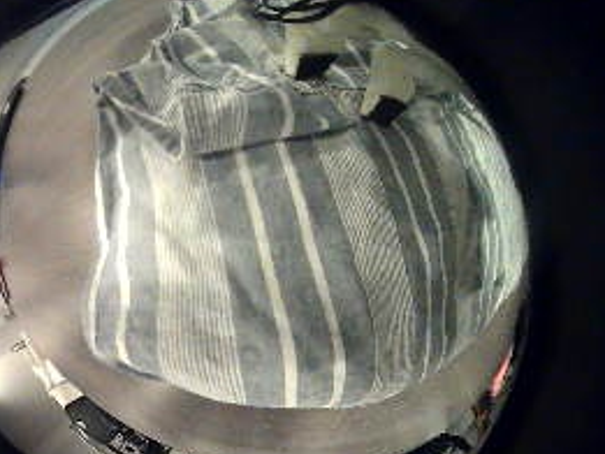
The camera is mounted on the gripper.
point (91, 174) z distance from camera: 0.056m
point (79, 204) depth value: 0.054m
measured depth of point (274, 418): 0.078m
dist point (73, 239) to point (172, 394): 0.155m
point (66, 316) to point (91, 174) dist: 0.166m
